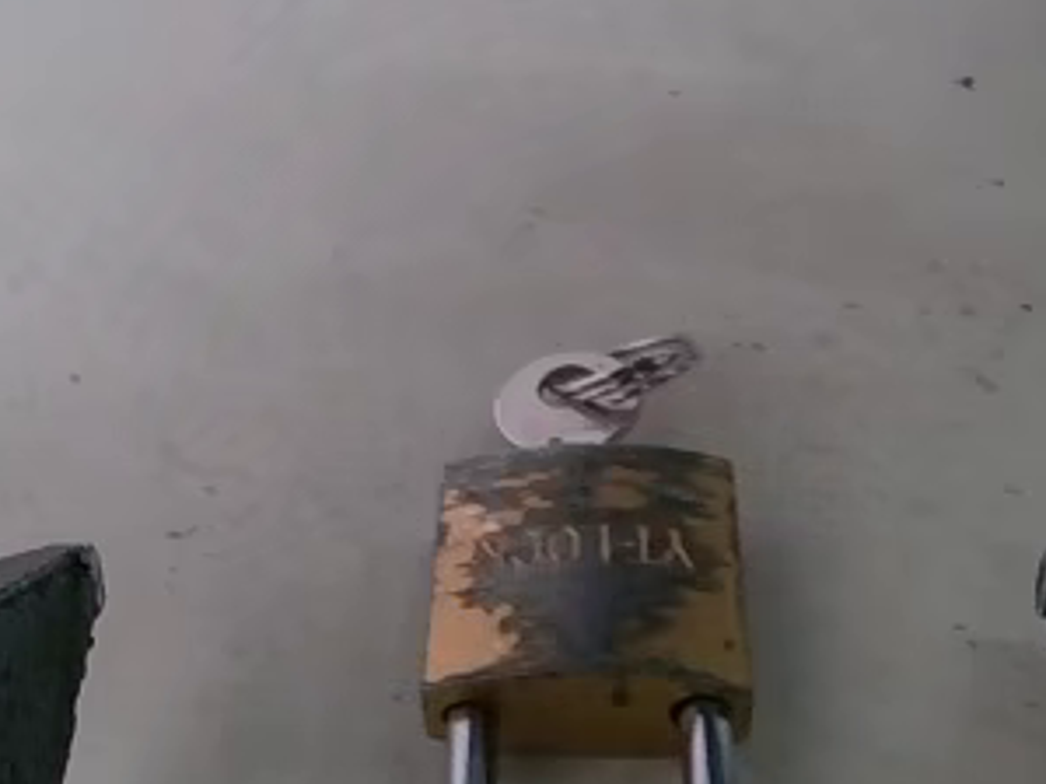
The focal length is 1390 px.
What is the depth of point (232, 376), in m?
0.137
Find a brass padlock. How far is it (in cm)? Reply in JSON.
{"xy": [589, 621], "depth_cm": 10.1}
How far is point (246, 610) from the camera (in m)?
0.116
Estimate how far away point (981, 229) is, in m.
0.143
